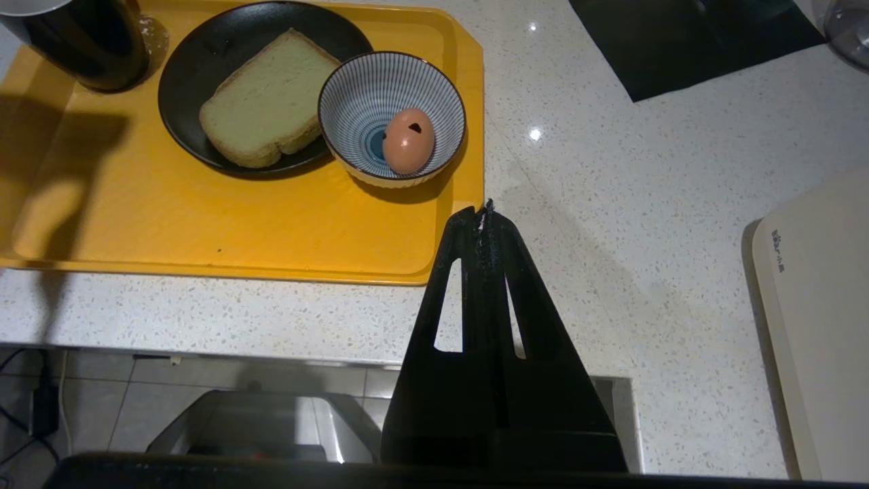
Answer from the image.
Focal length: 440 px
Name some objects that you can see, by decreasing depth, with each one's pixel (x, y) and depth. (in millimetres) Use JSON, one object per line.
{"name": "black flat mat", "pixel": [654, 47], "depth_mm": 473}
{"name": "black plate", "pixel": [218, 47], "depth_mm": 429}
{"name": "yellow tray", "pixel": [89, 181], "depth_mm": 388}
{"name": "bread slice", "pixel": [265, 110], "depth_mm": 384}
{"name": "black cup", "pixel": [99, 43], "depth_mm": 372}
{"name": "striped ceramic bowl", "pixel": [357, 102], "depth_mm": 359}
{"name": "brown egg", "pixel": [408, 142], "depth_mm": 338}
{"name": "white kitchen appliance", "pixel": [810, 255], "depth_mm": 314}

